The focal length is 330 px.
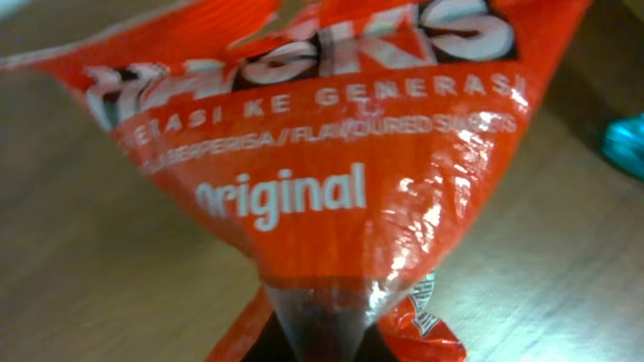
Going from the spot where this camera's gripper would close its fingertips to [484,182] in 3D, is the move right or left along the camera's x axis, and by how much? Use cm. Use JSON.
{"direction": "right", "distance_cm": 4.5}

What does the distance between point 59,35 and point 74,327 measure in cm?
19.0

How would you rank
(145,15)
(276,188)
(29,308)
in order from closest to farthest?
(276,188)
(29,308)
(145,15)

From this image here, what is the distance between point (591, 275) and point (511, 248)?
0.07m

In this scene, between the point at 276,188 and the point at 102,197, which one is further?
the point at 102,197

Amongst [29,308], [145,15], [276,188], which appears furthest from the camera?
[145,15]

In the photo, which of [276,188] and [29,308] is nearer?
[276,188]

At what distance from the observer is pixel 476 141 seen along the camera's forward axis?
8.7 cm

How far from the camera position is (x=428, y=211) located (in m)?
0.08

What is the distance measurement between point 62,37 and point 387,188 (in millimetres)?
255

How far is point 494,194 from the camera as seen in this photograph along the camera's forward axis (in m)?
0.24

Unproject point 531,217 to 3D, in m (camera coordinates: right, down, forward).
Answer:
(0.157, 0.028, 0.239)

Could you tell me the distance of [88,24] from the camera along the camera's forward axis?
0.22m

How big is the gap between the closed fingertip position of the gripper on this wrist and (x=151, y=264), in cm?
15.3

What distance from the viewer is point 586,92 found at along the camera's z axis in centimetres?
26.1

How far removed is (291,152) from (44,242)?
0.20 metres

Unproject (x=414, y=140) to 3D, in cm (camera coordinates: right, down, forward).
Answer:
(2.5, -1.0, 8.5)

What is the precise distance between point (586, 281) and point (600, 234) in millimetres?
37

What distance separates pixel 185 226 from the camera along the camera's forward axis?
8.27 inches

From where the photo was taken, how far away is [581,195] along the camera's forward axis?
24.6 cm

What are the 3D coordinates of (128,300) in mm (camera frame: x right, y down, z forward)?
(-118, 74, 200)

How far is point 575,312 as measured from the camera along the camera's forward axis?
0.23 m

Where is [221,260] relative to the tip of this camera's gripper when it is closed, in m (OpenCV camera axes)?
(-0.062, 0.017, 0.115)

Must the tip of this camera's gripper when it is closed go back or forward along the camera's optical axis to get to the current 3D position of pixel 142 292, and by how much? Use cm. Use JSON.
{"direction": "forward", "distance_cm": 10.6}

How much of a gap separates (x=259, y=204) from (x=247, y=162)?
0.040 feet

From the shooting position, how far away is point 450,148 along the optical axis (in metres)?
0.09

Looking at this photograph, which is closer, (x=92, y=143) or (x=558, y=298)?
(x=92, y=143)
